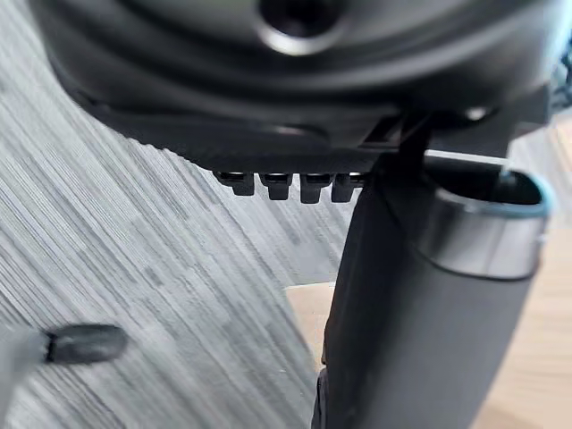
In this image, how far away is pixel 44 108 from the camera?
19.19 inches

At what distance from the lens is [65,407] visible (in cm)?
44.2

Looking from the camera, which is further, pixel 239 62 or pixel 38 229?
pixel 38 229

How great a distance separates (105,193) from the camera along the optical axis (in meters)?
0.517

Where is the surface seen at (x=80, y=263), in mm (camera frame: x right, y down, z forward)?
(-393, 63, 483)

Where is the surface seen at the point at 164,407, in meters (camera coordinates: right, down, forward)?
(-0.257, 0.346, 0.516)

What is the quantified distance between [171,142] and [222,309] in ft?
1.949

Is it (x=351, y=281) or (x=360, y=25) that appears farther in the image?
(x=351, y=281)

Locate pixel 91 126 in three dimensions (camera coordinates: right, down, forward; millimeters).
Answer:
(-403, -200, 521)

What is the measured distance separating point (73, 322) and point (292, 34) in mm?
615

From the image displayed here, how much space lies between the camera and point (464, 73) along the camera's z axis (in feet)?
0.125

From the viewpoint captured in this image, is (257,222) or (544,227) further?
(257,222)

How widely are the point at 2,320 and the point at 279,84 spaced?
627mm

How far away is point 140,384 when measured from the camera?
1.644 ft

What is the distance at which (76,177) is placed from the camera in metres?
0.498

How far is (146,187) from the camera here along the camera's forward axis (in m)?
0.551

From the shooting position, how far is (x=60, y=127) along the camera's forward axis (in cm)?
49.6

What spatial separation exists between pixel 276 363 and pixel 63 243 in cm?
50.0

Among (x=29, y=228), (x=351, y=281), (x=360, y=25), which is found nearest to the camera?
(x=360, y=25)

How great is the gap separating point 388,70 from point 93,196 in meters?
0.618

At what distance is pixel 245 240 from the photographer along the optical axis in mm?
643

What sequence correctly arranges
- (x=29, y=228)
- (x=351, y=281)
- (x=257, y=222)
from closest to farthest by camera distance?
(x=351, y=281), (x=29, y=228), (x=257, y=222)

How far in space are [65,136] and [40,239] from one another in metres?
0.196
